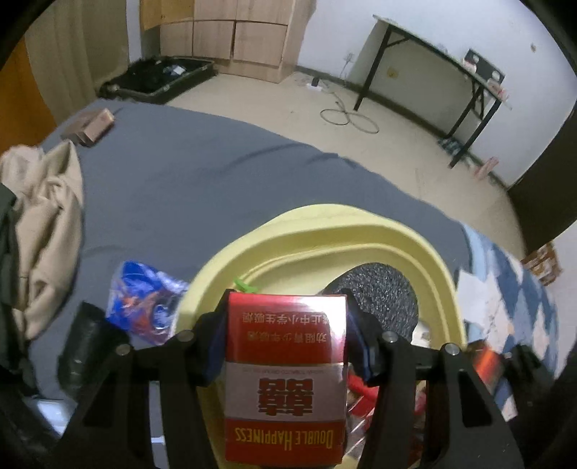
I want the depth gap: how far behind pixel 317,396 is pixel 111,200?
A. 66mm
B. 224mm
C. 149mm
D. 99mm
D.
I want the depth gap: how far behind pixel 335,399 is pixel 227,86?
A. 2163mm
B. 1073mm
B.
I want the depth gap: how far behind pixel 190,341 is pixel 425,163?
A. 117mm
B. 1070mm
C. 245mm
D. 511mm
B.
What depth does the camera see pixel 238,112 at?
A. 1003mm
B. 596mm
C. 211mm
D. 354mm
A.
